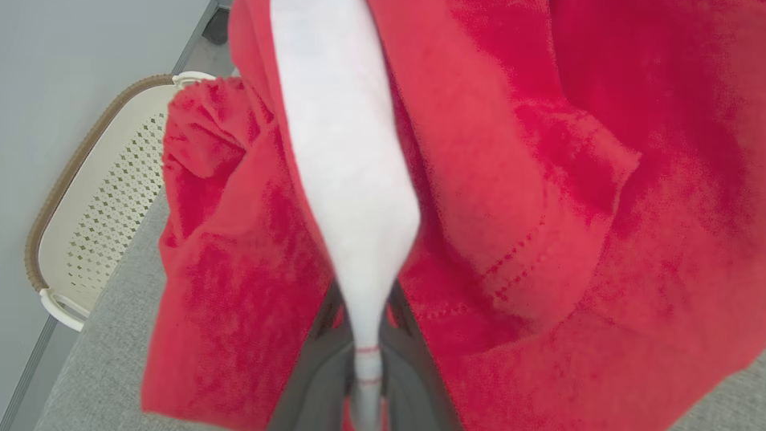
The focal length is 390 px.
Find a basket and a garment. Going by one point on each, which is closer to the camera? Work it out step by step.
Basket: at (104, 191), depth ≈ 50.7 cm
Garment: at (621, 111), depth ≈ 9.2 cm
Comparison: 9.2 < 50.7
Closer: garment
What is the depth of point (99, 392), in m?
0.19
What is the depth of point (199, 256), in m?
0.08
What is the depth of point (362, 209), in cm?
8.2
